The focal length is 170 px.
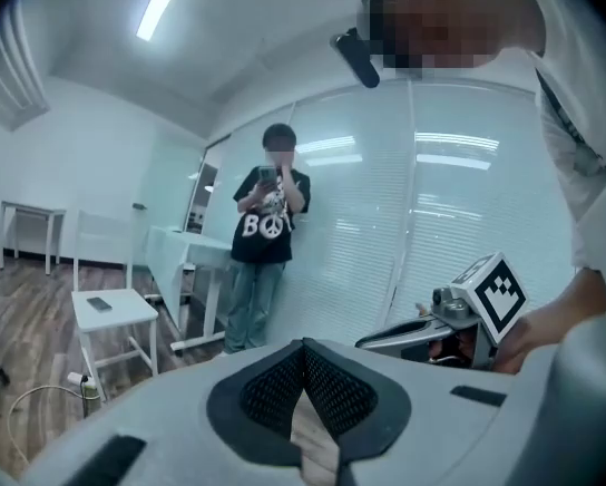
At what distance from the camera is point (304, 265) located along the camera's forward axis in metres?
1.090

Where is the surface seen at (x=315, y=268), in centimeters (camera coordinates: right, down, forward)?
(8.2, 15.8, 104.7)

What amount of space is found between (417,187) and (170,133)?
325.1 cm

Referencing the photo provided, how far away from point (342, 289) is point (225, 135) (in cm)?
260.0

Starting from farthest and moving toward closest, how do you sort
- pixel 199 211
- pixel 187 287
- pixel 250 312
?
pixel 199 211, pixel 187 287, pixel 250 312

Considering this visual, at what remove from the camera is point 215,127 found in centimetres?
247.2

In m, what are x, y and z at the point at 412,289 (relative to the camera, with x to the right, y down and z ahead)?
(0.563, 0.227, 0.755)

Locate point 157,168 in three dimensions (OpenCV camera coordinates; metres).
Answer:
(-2.137, -1.154, 1.925)

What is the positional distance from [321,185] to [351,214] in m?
0.315

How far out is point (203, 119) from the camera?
236.2 centimetres

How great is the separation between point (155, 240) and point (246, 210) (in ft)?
3.014

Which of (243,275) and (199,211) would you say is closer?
(243,275)

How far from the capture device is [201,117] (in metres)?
2.315

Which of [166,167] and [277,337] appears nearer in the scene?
[277,337]

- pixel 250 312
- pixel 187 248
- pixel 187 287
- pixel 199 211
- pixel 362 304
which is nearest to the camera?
pixel 187 248

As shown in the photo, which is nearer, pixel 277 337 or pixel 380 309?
pixel 380 309

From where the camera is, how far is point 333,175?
110.5 centimetres

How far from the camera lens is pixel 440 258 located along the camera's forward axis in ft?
2.329

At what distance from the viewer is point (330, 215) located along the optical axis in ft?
3.492

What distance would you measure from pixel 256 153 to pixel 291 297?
146.3 centimetres

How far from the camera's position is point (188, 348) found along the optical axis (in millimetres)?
915

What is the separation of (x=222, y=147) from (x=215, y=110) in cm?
107.9

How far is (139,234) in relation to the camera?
1.845 m
